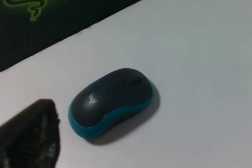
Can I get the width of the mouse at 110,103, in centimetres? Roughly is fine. About 6 centimetres.
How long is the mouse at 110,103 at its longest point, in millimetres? 97 millimetres, roughly.
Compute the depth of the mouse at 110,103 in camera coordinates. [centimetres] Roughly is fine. It's 37 centimetres away.
